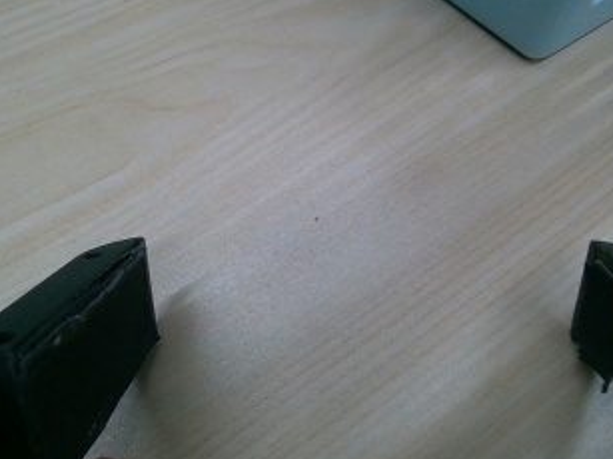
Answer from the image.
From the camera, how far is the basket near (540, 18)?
16.2 centimeters.

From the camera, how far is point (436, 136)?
16.1 centimeters.

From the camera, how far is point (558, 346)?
12.5 centimeters.

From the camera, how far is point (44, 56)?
18.6 centimeters.

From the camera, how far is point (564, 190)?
14.9 centimeters.

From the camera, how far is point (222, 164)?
15.8 centimeters.

